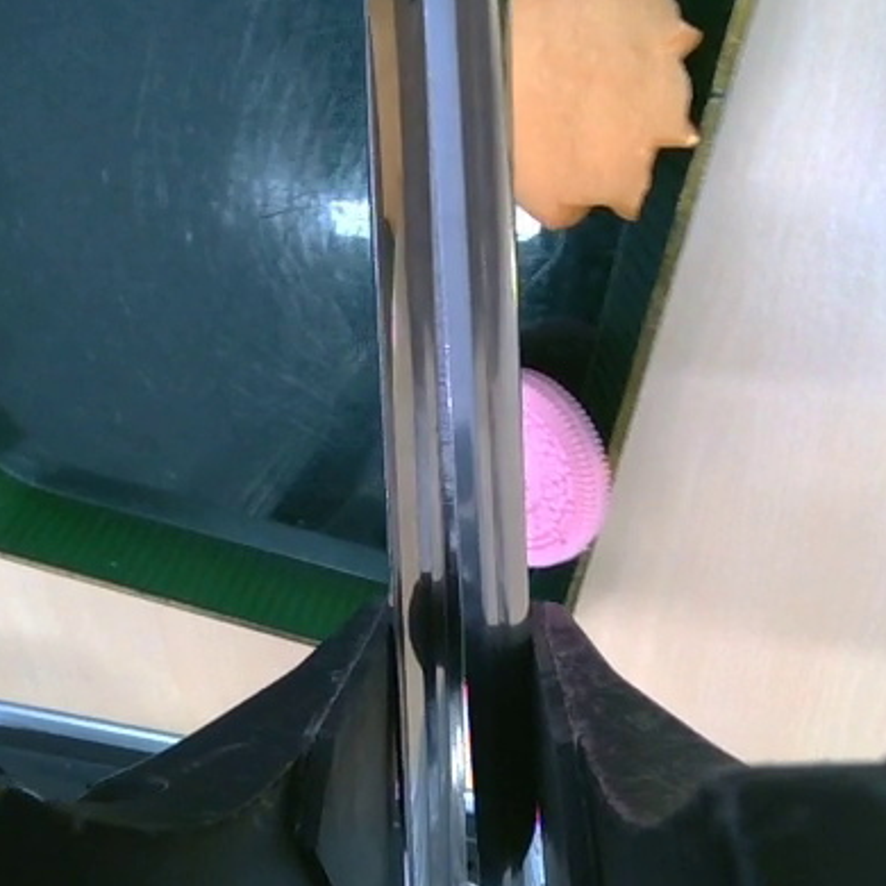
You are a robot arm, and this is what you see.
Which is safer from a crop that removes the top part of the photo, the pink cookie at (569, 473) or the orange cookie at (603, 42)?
the pink cookie
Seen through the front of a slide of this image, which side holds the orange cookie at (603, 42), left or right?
right
